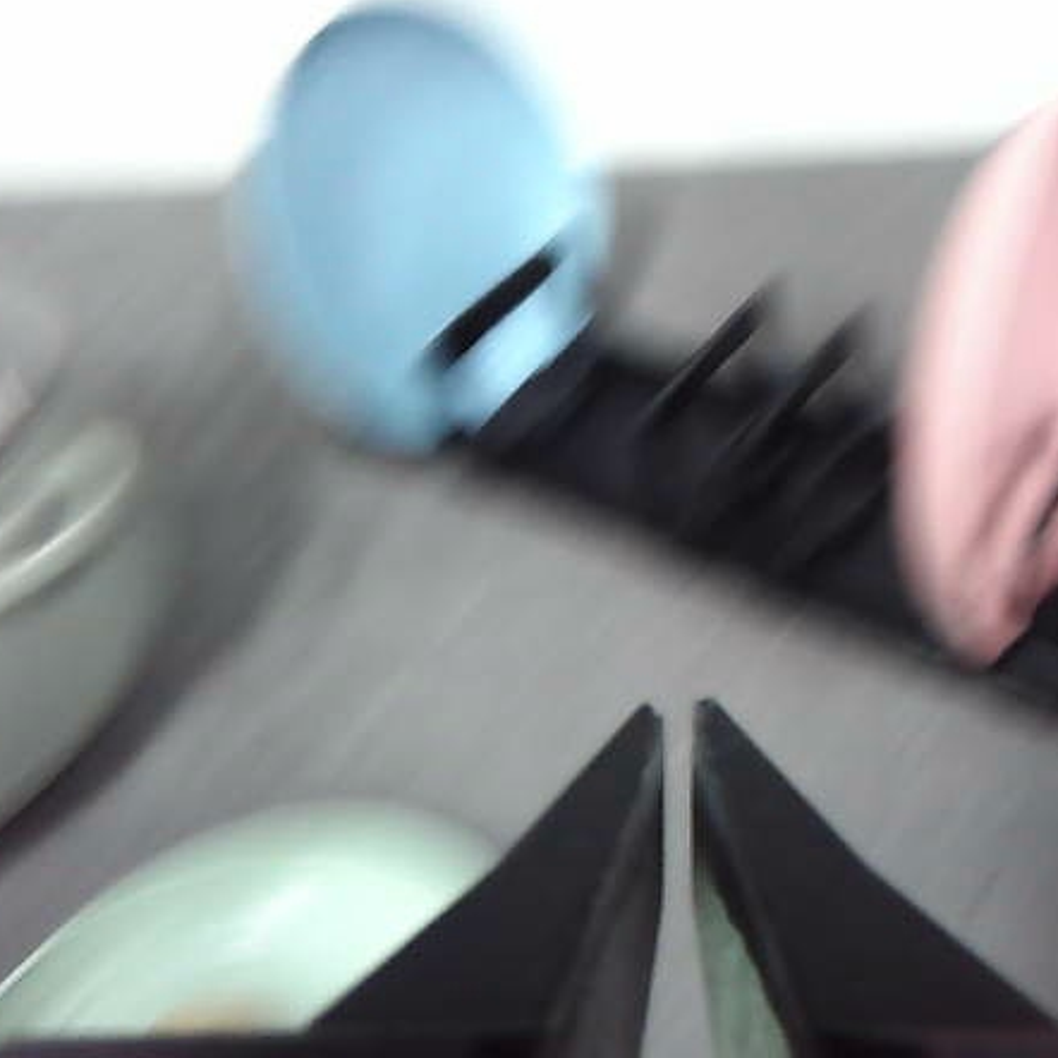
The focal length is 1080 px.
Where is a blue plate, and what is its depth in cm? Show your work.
Pixel: (417, 221)
Endpoints: (281, 85), (537, 370)
Apparent size = √((537 − 281)² + (370 − 85)²) = 383 px
Real size ≈ 18.0 cm
Depth = focal length × real size / apparent size = 1080 × 18.0 / 383 = 50.8 cm
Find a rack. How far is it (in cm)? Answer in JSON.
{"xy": [846, 520], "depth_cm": 48.2}
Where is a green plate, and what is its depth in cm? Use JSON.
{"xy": [247, 925], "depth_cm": 36.0}
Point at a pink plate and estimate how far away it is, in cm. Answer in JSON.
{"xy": [1025, 365], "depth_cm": 44.7}
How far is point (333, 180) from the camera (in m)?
0.501
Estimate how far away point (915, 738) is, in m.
0.411
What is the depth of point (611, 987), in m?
0.079
